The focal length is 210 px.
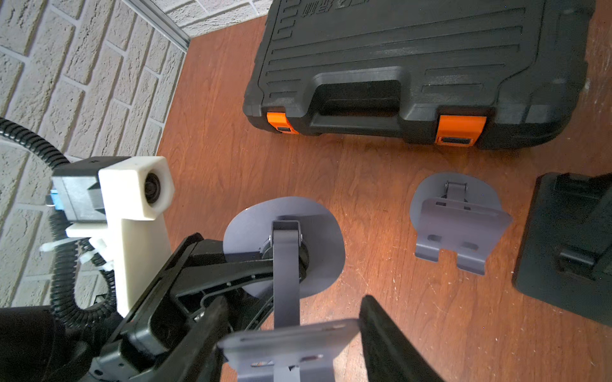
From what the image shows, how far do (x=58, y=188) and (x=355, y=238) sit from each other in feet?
0.924

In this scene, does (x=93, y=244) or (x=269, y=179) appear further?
(x=269, y=179)

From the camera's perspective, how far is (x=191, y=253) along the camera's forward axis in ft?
0.522

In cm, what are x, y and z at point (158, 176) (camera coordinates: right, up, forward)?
(-8.3, 0.6, 13.0)

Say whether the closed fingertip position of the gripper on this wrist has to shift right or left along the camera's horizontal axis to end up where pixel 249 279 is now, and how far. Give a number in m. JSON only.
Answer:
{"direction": "left", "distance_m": 0.030}

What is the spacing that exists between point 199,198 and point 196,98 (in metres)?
0.243

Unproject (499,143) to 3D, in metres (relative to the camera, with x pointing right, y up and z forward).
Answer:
(0.207, 0.041, 0.218)

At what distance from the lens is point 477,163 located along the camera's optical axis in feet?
0.800

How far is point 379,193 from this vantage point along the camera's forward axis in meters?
0.288

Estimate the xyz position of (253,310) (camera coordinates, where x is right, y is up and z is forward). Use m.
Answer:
(-0.029, -0.082, 0.153)

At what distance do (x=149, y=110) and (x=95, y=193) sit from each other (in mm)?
625

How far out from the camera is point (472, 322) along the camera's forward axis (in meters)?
0.222

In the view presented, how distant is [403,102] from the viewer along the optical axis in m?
0.219

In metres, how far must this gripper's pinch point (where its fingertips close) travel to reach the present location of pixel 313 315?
0.235

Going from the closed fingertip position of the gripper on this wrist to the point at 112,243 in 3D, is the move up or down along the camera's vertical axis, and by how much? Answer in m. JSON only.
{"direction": "up", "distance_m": 0.021}

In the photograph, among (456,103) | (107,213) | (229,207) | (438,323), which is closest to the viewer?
(107,213)

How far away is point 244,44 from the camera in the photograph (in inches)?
18.92

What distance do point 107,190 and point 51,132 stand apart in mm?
574

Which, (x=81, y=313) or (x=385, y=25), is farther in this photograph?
(x=385, y=25)

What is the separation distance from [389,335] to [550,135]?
9.45 inches

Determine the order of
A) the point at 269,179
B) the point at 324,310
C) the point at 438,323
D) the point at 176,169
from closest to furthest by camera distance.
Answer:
1. the point at 438,323
2. the point at 324,310
3. the point at 269,179
4. the point at 176,169

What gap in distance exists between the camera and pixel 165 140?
0.560 meters

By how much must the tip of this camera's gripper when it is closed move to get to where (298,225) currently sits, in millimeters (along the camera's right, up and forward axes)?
(1, 29, 36)

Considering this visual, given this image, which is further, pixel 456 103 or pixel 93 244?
pixel 456 103

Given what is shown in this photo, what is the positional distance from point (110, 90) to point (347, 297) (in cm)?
70.3

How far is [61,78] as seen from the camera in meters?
0.473

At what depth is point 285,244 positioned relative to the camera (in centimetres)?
12.2
